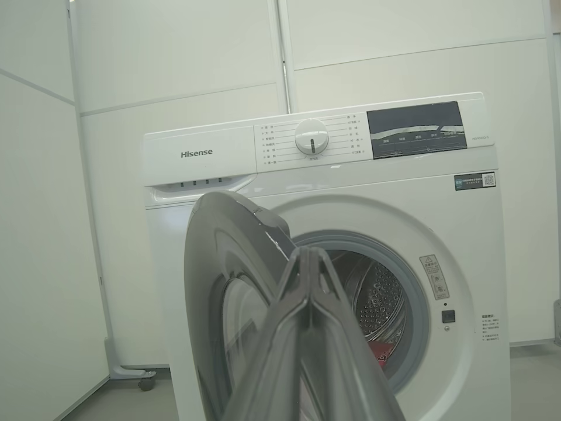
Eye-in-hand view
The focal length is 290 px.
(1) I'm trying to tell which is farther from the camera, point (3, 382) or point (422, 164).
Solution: Point (3, 382).
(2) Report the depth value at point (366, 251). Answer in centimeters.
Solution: Approximately 45.5 centimetres.
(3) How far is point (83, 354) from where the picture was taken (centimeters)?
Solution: Approximately 110.5 centimetres.
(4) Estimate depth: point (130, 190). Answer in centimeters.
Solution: Approximately 121.4 centimetres.
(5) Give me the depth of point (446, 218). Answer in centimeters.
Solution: Approximately 42.8 centimetres.
